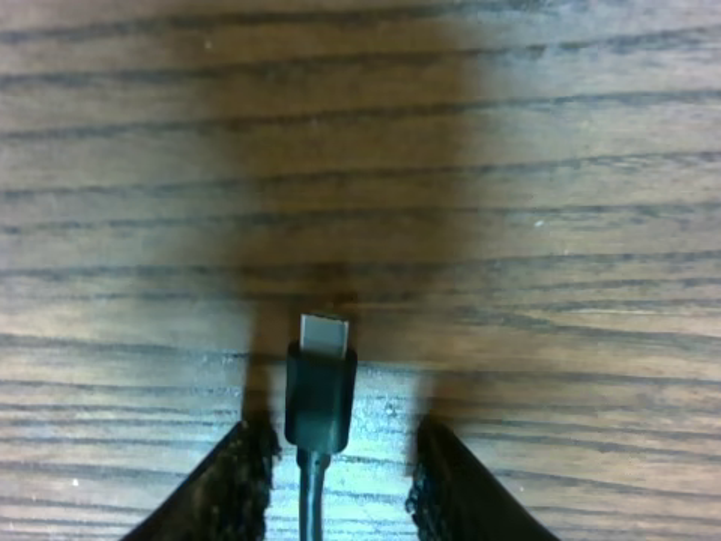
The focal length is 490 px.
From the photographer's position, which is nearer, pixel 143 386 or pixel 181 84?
pixel 181 84

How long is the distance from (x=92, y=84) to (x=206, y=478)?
0.060 metres

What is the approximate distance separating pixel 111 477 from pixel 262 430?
4.0cm

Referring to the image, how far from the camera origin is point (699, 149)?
3.01 inches

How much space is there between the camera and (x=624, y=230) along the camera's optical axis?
0.081 metres

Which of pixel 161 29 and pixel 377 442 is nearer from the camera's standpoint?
pixel 161 29

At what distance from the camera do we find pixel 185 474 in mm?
101

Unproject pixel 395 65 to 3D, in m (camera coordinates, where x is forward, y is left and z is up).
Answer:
(0.071, -0.005, 0.030)

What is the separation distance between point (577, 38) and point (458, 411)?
67 millimetres

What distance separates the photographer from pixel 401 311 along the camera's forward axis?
8.7 cm

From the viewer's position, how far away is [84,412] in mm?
95

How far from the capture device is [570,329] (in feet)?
0.290

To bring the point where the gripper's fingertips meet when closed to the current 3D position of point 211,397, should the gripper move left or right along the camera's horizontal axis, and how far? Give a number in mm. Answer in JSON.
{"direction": "left", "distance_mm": 27}

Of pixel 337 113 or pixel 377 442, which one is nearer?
pixel 337 113

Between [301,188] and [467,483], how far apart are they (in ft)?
0.166

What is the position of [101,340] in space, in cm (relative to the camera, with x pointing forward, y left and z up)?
(8.9, 4.8, -1.3)

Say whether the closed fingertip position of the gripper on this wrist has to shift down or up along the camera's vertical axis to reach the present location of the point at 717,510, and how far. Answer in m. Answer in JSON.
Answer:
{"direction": "down", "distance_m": 0.017}

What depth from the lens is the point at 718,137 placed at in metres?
0.076

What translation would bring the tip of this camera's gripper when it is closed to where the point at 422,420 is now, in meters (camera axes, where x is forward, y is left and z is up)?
(0.001, -0.014, 0.005)

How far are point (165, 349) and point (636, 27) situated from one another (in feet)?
0.303

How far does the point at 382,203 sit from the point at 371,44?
0.078 ft

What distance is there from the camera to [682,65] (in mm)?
72

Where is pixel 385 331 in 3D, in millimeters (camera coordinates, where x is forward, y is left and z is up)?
(88, -4, -11)

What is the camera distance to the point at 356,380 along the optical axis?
9.2cm

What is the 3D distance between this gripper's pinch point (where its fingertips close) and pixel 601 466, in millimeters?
52
